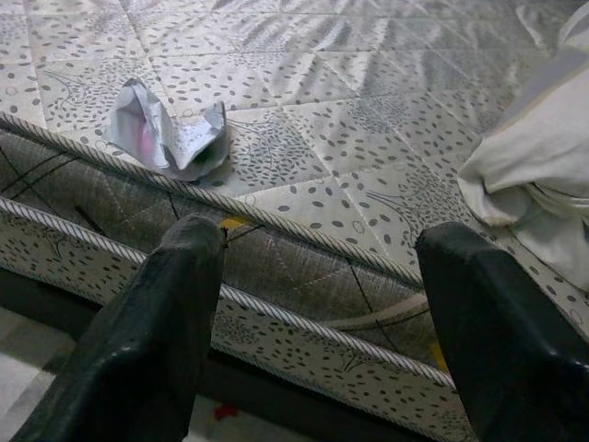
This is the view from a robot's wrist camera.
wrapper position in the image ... <165, 138>
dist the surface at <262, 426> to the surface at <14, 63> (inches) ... 20.7
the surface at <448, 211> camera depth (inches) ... 12.3
